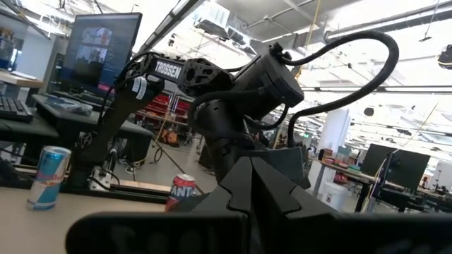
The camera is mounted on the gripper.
<question>From end to end, how long is the can @ (x=55, y=155)? A rough figure will do.</question>
<answer>Looks like 14 cm.</answer>
